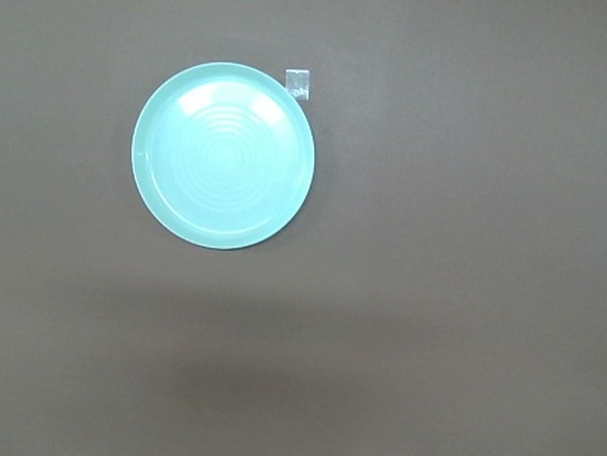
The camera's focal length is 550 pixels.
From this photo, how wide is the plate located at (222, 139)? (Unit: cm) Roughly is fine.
18
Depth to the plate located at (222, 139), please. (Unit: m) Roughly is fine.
0.56
